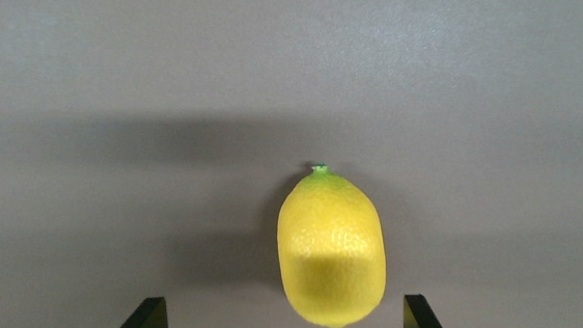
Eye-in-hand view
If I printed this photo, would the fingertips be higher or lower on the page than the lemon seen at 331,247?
Lower.

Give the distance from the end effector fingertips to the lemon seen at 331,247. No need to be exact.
0.04 m.

